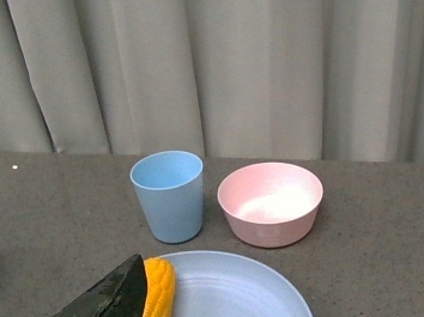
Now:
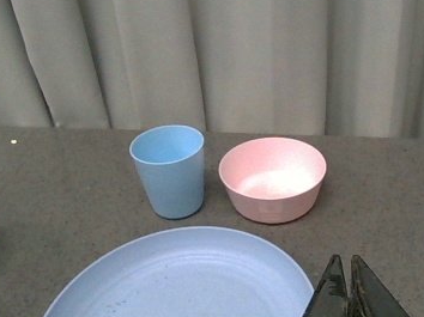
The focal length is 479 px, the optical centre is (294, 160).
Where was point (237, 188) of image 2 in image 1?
[235, 213]
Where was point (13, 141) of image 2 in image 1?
[15, 167]
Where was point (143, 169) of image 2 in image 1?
[143, 194]
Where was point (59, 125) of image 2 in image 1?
[60, 150]
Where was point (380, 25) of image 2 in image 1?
[374, 52]
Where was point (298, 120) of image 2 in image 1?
[296, 144]
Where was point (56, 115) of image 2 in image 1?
[57, 140]
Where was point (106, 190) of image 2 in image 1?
[105, 215]
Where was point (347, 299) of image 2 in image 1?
on the gripper
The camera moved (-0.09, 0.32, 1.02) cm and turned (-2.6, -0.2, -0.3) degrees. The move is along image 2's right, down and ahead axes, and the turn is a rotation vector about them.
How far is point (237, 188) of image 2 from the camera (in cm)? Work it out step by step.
In image 1: (235, 213)
Lens distortion: small
Corrected for the turn = (235, 213) rotated by (2.6, 0.2, 0.3) degrees = (237, 191)
Disparity in y = 191 − 188 = 3 px, too small to triangulate
Depth ≈ 55.7 cm
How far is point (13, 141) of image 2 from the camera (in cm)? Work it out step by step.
In image 1: (15, 167)
Lens distortion: small
Corrected for the turn = (15, 167) rotated by (2.6, 0.2, 0.3) degrees = (17, 144)
Disparity in x = 17 − 13 = 4 px, too small to triangulate
Depth ≈ 67.2 cm
